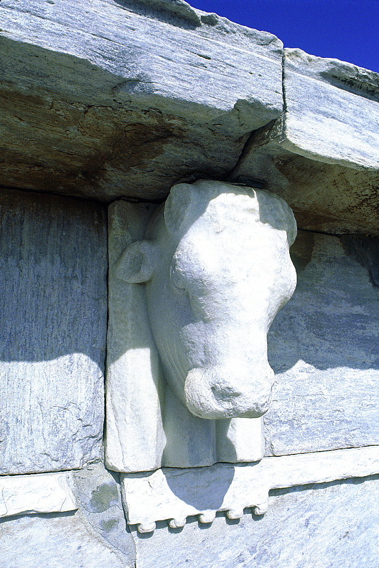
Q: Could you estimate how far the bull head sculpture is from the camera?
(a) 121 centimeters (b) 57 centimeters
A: (a) 121 centimeters
